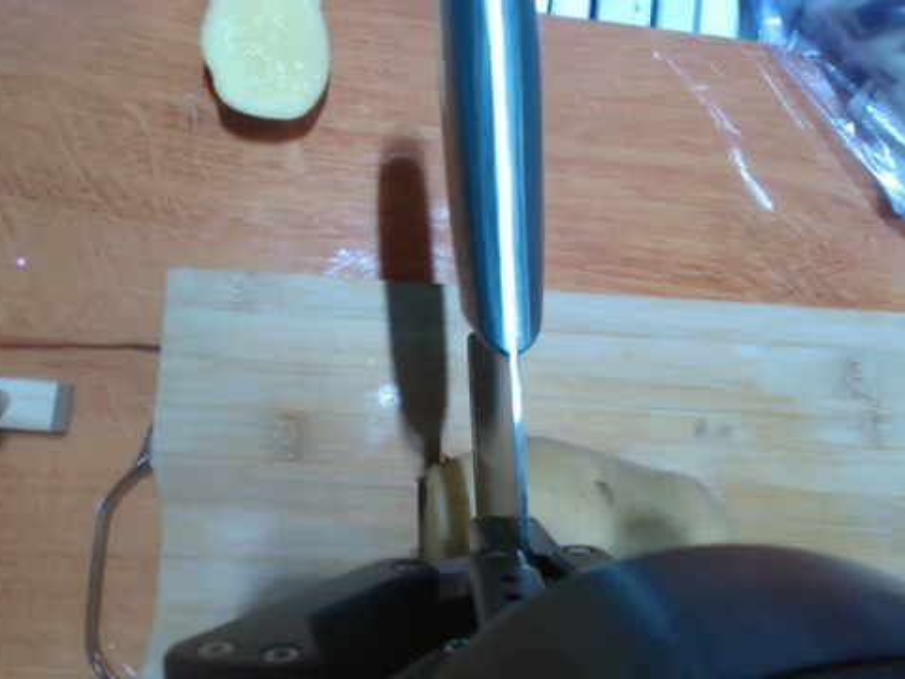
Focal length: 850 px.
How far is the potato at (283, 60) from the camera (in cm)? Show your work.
True span ≈ 5.0 cm
Edges: (206, 60), (329, 60)
Span in pixels = 329 - 206 = 123 px
Distance = focal length × true span / span in pixels = 850 × 5.0 / 123 = 34.6 cm
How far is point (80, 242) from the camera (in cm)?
35.6
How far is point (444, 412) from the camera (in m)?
0.334
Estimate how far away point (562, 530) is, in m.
0.269
